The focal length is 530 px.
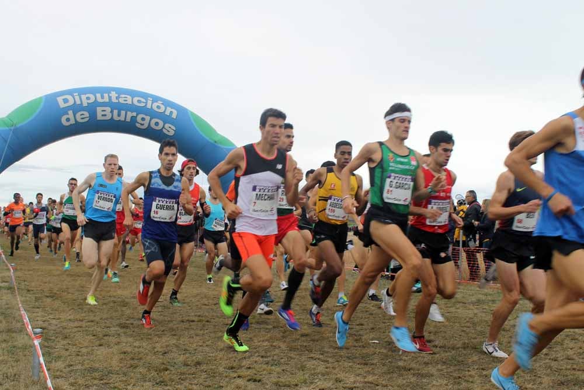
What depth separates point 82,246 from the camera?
809 centimetres

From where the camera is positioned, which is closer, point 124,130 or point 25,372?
point 25,372

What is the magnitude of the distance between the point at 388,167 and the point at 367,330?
7.91 ft

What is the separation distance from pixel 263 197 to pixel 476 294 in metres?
6.44

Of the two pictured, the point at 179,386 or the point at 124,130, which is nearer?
the point at 179,386

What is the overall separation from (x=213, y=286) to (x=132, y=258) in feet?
28.5

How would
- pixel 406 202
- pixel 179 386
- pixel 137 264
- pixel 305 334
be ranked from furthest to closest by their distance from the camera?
pixel 137 264, pixel 305 334, pixel 406 202, pixel 179 386

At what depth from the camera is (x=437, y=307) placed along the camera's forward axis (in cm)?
749

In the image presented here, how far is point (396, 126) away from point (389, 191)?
67cm

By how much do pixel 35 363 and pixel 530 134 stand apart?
4683mm

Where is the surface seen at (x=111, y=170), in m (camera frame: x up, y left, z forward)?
(0.41, 3.03, 8.84)

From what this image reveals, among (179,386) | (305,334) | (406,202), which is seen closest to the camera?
(179,386)

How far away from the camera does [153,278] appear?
20.3ft

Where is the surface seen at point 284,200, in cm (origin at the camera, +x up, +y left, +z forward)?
(-6, 10, 641)

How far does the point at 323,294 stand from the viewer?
6.66 metres

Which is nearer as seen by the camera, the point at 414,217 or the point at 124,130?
the point at 414,217

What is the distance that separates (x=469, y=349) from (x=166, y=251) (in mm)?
3694

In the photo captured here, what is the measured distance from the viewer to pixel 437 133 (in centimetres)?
559

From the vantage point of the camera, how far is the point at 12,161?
49.8ft

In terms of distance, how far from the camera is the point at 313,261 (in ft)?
22.8

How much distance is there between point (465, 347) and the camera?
18.0 feet

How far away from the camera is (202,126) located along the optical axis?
55.0 ft

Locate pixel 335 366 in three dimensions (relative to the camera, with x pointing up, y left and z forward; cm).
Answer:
(-150, -38, 462)
